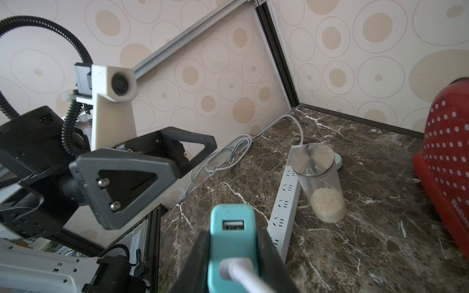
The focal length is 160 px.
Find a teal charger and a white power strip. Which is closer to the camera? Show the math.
Teal charger: at (233, 238), depth: about 8.7 cm
White power strip: at (284, 212), depth: about 37.0 cm
Comparison: 8.7 < 37.0
Closer to the camera: teal charger
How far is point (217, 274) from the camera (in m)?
0.080
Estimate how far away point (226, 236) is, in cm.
8.7
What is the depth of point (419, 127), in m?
0.388
